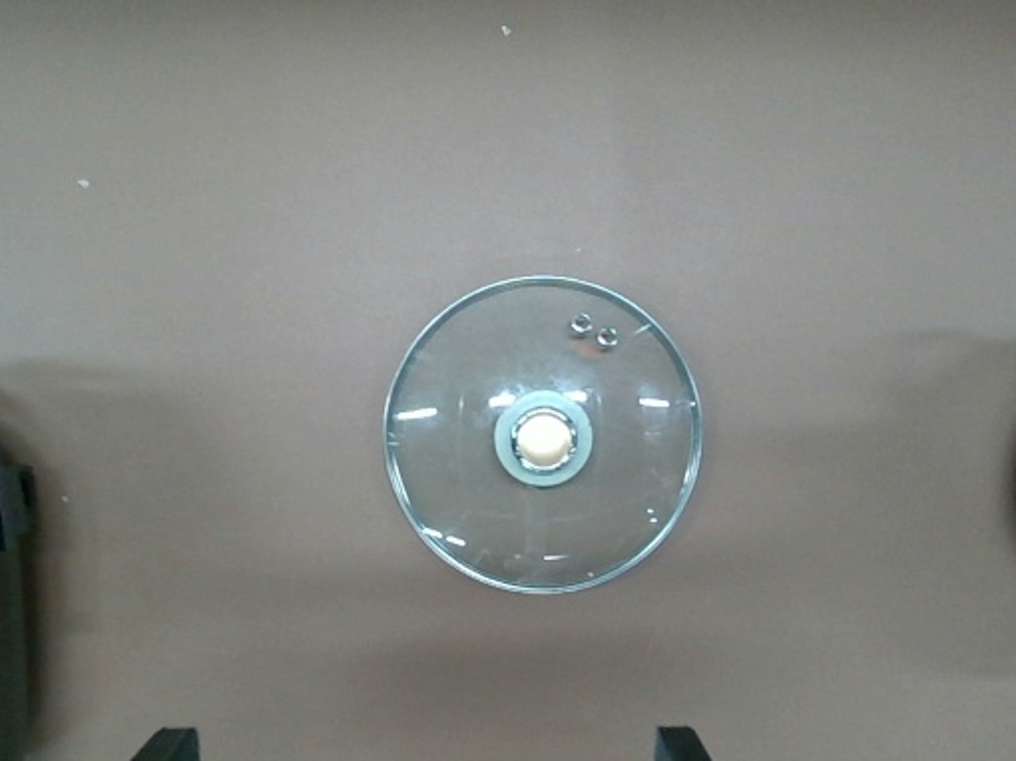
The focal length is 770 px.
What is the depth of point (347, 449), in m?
0.59
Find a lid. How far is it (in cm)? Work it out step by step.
Position in the image: (544, 415)
Edge pixels: (385, 435), (700, 435)
Size in the image = 700 - 385 = 315 px
True size: about 23.8 cm
Distance = focal length * true size / size in the image = 770 * 23.8 / 315 = 58.2 cm
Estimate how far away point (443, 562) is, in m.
0.60
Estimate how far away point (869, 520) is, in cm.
58.2
